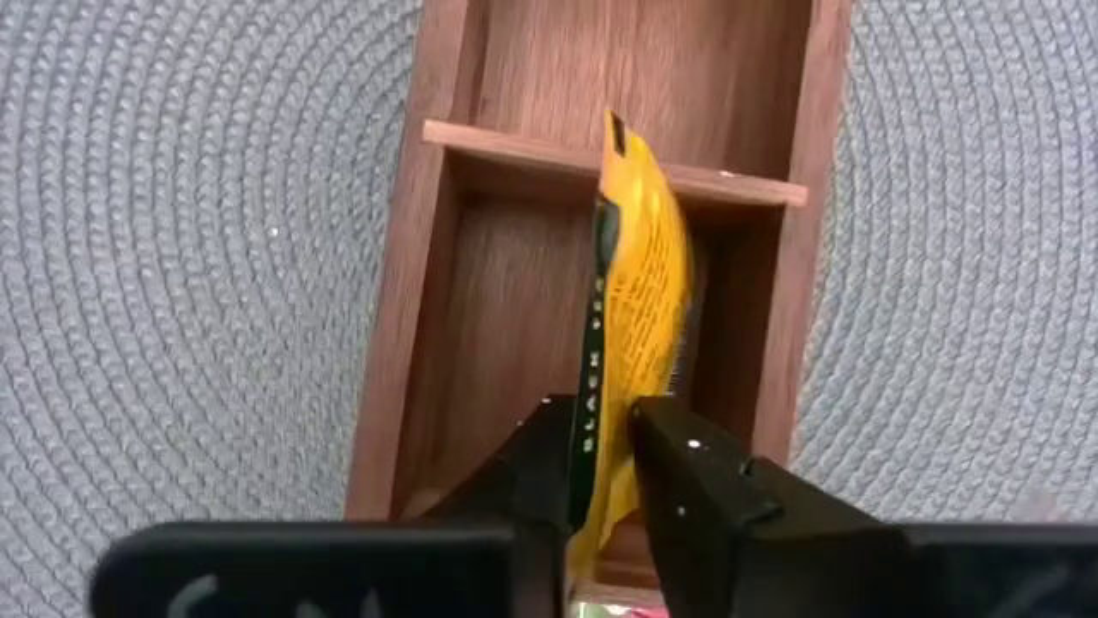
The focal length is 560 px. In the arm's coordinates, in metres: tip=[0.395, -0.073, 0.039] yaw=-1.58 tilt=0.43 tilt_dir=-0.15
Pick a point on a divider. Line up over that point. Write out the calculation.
Divider: pixel (498, 145)
Where the gripper would land: (608, 407)
Gap right in the image ≈ -0.022 m
Gap up in the image ≈ 0.051 m
Image right, in the arm's axes = (cos(yaw), sin(yaw)) = (cos(-1.58), sin(-1.58)) = (-0.009, -1.000)
Image up, in the arm's axes = (-sin(yaw), cos(yaw)) = (1.000, -0.009)
Move = gap right * image right + gap up * image up = -0.022 * (-0.009, -1.000) + 0.051 * (1.000, -0.009) = (0.051, 0.022) m
Goal = tip + move = (0.395, -0.073) + (0.051, 0.022) = (0.446, -0.051) m
Distance to move = sqrt(0.051^2 + 0.022^2) = 0.056 m
Lined up to begin with (within 0.02 m)? 0.056 >= 0.02, so no
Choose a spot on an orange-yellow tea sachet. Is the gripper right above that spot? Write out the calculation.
Orange-yellow tea sachet: pixel (639, 294)
Where the gripper would land: (608, 407)
Gap right in the image ≈ 0.001 m
Gap up in the image ≈ 0.020 m
Image right, in the arm's axes = (cos(yaw), sin(yaw)) = (cos(-1.58), sin(-1.58)) = (-0.009, -1.000)
Image up, in the arm's axes = (-sin(yaw), cos(yaw)) = (1.000, -0.009)
Move = gap right * image right + gap up * image up = 0.001 * (-0.009, -1.000) + 0.020 * (1.000, -0.009) = (0.020, -0.001) m
Goal = tip + move = (0.395, -0.073) + (0.020, -0.001) = (0.415, -0.074) m
Distance to move = sqrt(0.020^2 + (-0.001)^2) = 0.02002 m
Lined up (within 0.02 m)? 0.02002 >= 0.02, so no
